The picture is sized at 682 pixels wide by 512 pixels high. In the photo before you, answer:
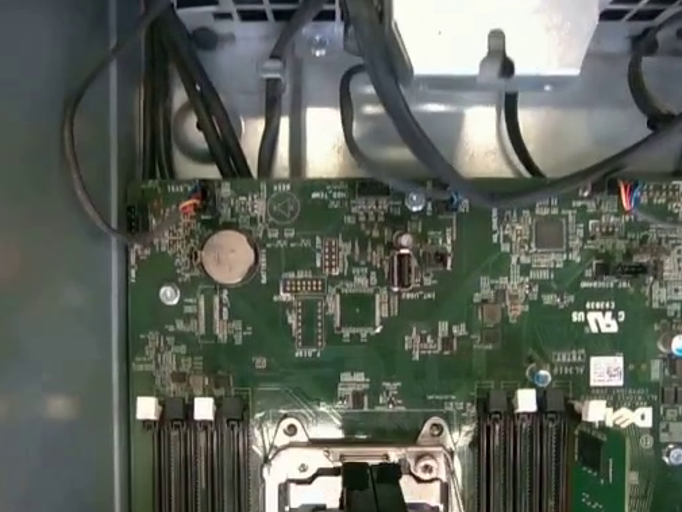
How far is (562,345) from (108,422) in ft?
0.566

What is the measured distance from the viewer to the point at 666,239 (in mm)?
206

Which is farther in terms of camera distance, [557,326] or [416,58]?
[557,326]

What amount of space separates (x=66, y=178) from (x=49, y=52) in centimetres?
3.7

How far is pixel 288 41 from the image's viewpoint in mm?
215

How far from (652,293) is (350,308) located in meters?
0.117

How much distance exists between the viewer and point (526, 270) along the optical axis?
206mm

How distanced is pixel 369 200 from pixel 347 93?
4.8 cm

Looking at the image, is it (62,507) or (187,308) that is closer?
(62,507)

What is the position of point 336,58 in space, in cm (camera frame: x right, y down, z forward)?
(-0.2, -8.1, 22.2)

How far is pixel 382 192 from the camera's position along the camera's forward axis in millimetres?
205

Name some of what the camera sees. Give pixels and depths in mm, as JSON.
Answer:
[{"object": "motherboard", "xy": [453, 314], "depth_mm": 205}]

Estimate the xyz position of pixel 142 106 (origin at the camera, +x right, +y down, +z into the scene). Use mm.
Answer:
(-82, -62, 222)

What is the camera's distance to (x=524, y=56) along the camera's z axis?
126 mm

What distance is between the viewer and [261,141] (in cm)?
21.9

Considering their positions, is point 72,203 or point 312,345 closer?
point 72,203

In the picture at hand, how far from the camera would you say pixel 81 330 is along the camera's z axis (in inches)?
6.88

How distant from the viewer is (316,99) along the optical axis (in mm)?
222
